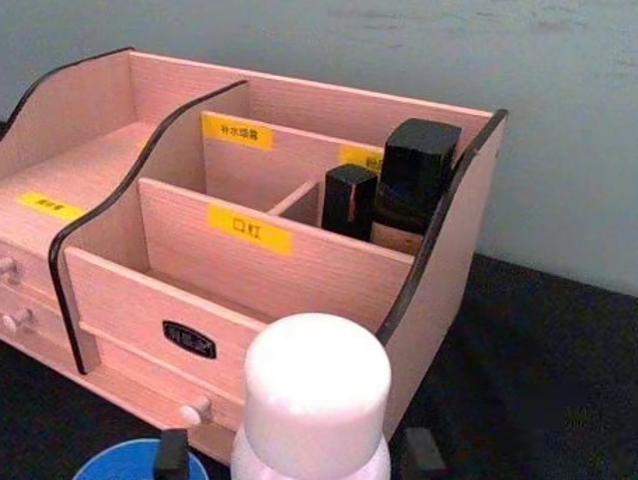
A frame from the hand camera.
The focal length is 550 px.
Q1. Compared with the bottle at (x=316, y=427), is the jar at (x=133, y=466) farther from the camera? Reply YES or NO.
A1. YES

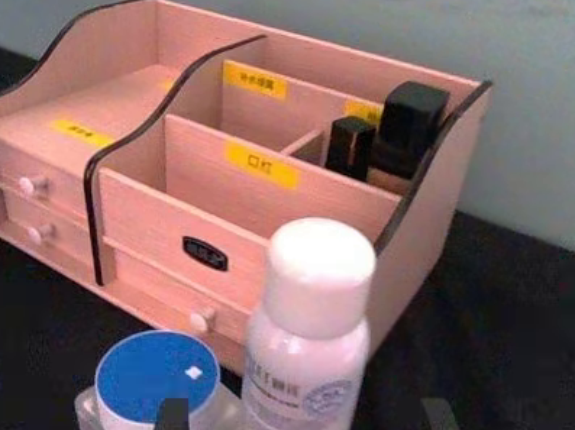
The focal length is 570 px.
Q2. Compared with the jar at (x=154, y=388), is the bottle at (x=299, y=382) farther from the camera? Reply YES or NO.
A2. NO

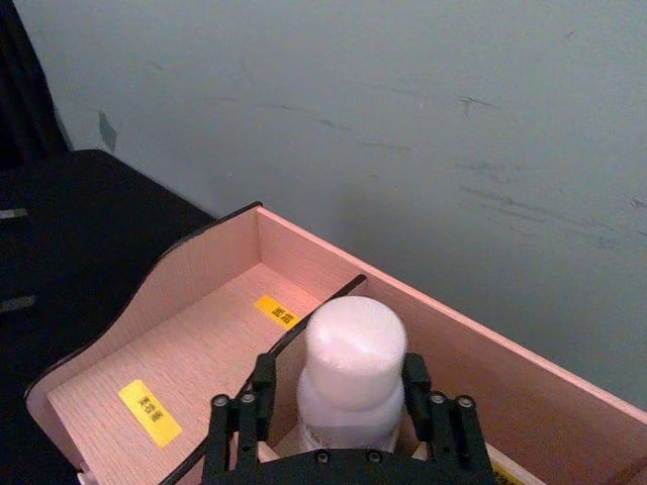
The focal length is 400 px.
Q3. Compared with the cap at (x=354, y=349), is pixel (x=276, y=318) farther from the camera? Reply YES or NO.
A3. YES

